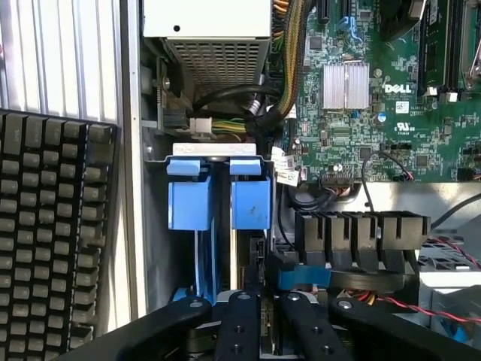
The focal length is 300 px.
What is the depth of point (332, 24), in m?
0.285
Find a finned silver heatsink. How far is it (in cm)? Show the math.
Pixel: (344, 80)
Edge pixels: (322, 86), (368, 86)
Apparent span = 368 - 322 = 46 px
Real span ≈ 4.3 cm
Depth = focal length * real span / apparent span = 300 * 4.3 / 46 = 28.0 cm
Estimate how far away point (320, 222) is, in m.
0.228
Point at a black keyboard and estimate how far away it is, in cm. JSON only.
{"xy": [55, 159], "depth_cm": 28.2}
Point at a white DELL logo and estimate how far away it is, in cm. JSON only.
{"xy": [398, 89], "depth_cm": 29.1}
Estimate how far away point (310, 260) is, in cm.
22.5
